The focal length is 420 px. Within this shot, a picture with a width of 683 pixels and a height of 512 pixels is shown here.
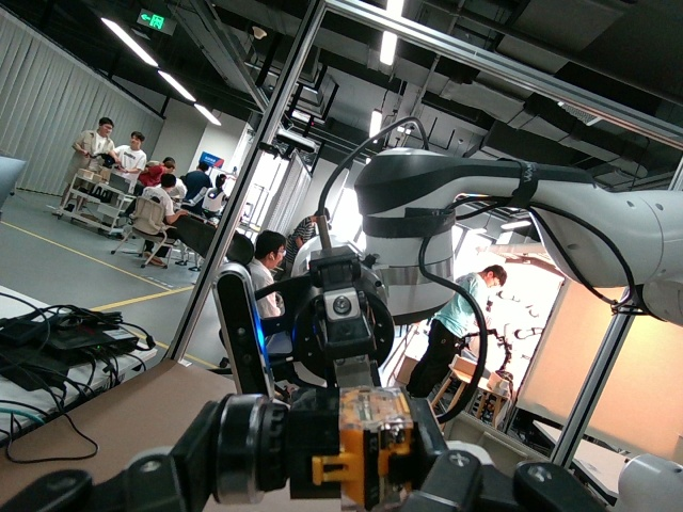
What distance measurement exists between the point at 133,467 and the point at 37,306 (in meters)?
1.346

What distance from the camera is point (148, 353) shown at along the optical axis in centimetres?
115.8

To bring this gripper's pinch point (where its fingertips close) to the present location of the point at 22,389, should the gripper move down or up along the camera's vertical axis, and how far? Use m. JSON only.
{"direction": "down", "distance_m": 0.195}

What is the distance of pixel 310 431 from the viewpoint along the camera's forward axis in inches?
5.07

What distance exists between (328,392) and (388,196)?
0.256 metres

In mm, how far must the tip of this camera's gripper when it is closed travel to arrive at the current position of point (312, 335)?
107

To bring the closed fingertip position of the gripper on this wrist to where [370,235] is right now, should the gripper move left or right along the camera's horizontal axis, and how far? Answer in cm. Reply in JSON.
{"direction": "right", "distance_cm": 3.5}

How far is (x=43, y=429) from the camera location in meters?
0.739

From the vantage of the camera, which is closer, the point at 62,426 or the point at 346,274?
the point at 346,274

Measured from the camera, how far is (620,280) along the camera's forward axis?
41.1cm

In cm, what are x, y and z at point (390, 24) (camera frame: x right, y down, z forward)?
(13.0, -68.1, 118.1)

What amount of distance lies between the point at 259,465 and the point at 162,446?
83.8 cm

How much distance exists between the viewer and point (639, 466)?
67.9cm

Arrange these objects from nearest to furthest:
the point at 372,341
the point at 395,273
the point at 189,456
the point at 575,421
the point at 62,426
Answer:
the point at 189,456
the point at 372,341
the point at 395,273
the point at 62,426
the point at 575,421

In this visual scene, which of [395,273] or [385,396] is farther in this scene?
[395,273]

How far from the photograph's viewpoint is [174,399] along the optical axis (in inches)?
40.30

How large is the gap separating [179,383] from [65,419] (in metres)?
0.343

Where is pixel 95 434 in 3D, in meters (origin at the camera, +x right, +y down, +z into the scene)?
(-0.476, 0.333, 0.782)

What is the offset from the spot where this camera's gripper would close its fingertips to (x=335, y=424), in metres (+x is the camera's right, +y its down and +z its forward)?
(0.007, -0.011, -0.035)

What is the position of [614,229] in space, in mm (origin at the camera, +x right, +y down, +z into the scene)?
(260, -30, 396)

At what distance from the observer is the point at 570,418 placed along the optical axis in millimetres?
1259

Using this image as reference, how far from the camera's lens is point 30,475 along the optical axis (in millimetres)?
635

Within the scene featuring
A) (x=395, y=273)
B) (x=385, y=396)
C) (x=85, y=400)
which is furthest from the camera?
(x=85, y=400)

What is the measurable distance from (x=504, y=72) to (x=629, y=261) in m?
0.972

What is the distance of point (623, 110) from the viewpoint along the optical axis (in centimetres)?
117.2

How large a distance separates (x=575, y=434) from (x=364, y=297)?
1.286 meters

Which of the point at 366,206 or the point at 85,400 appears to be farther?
the point at 85,400
